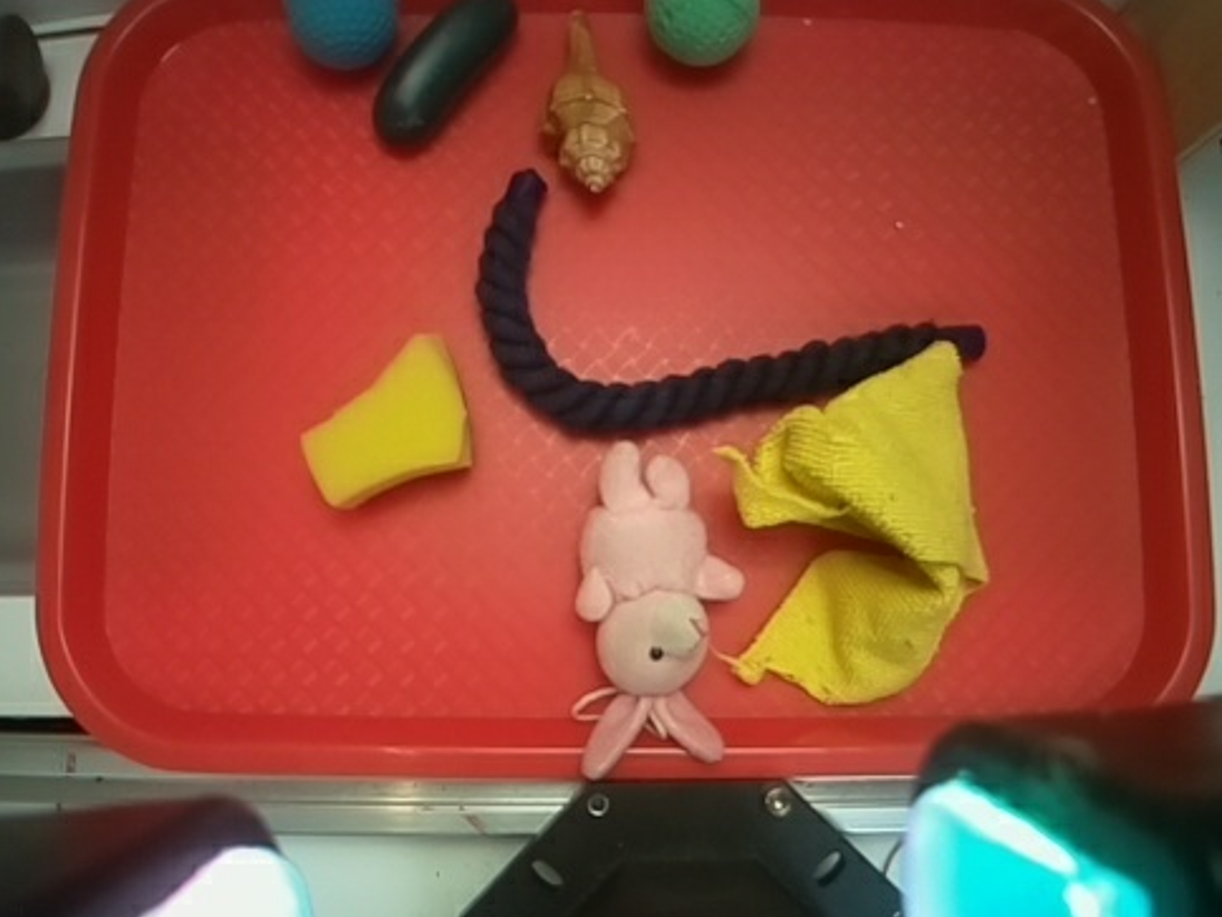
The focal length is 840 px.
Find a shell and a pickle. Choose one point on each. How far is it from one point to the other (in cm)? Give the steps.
Shell: at (587, 119), depth ≈ 27.7 cm
Pickle: at (448, 66), depth ≈ 28.7 cm
Gap across the image ≈ 5.5 cm
Depth gap = 28.7 - 27.7 = 1.0 cm
Distance = √(gap across the image² + depth gap²) = √(5.5² + 1.0²) = 5.6 cm
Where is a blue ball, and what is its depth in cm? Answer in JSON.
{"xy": [342, 6], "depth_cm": 27.3}
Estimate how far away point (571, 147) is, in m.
0.280
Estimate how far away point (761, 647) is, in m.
0.287
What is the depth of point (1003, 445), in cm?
29.8
